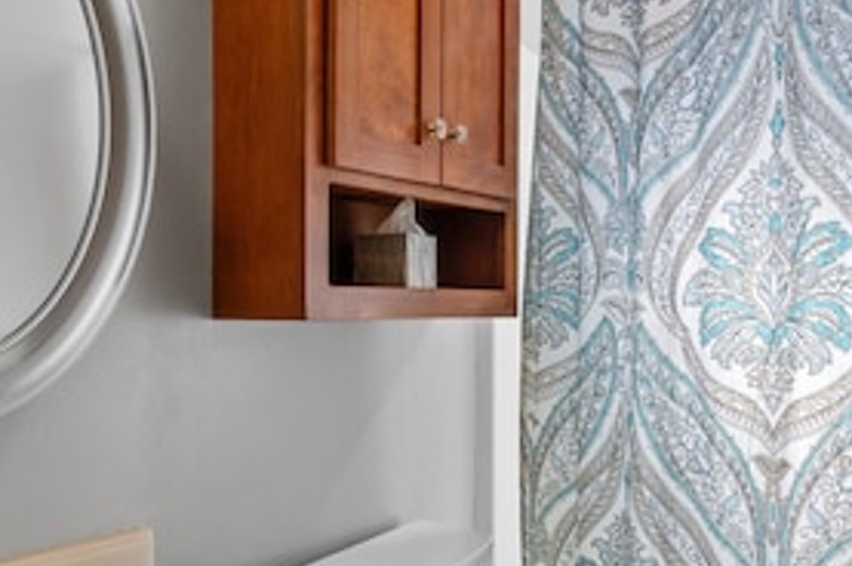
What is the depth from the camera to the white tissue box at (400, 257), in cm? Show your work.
Edges: (352, 260), (437, 260)
True size parallel to the image plane: about 13.9 cm
Size in the image = 437 - 352 = 85 px
Focal length: about 890 px
Distance from the camera = focal length * true size / size in the image = 890 * 13.9 / 85 = 145.5 cm
